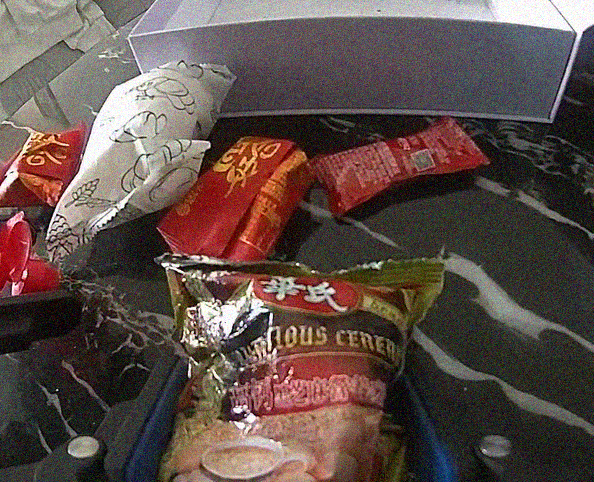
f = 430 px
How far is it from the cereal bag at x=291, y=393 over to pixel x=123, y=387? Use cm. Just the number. 9.0
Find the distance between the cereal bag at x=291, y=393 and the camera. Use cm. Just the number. 9.0
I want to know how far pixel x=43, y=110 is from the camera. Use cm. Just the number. 27.3
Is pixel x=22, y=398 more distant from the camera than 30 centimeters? No.
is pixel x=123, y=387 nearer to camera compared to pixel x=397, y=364 No.
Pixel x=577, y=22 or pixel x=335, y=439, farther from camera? pixel x=577, y=22
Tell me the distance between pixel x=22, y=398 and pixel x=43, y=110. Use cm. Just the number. 22.0
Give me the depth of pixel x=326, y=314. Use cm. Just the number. 10.1
